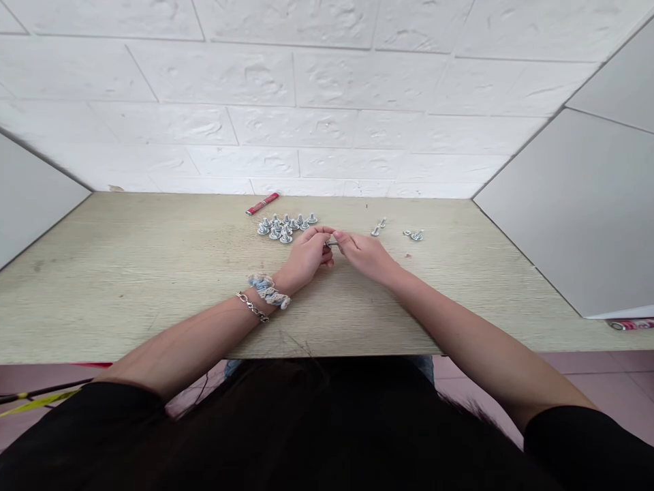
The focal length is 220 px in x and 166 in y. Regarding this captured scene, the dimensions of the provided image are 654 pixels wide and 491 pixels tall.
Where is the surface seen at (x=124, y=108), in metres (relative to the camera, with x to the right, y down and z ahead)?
(-0.304, -0.271, 0.321)

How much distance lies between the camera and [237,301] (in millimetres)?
247

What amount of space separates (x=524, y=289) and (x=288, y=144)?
503 mm

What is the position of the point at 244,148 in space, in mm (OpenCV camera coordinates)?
(-150, -230, 389)

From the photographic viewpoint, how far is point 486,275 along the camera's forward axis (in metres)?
0.36

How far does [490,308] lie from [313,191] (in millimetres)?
423

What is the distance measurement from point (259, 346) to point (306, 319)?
6.8 centimetres

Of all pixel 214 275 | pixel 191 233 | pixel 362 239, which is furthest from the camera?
pixel 191 233

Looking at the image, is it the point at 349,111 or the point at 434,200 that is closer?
the point at 349,111

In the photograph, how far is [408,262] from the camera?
14.68 inches

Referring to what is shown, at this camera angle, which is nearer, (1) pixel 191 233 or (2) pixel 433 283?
(2) pixel 433 283

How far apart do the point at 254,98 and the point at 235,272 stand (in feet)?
1.11

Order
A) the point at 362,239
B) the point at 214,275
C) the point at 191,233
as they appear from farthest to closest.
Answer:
the point at 191,233
the point at 214,275
the point at 362,239

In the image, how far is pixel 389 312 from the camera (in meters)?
0.30

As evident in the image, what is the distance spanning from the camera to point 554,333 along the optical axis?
30.1 centimetres

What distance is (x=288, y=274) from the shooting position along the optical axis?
0.27m

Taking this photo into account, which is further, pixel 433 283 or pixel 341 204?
pixel 341 204

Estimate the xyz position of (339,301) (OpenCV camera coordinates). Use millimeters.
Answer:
(18, 106, 310)

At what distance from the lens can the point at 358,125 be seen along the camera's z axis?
356 mm

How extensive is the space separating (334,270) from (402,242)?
15.4 cm

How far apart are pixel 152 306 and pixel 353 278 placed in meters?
0.29

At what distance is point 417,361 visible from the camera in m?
0.44

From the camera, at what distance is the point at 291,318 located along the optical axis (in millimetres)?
287
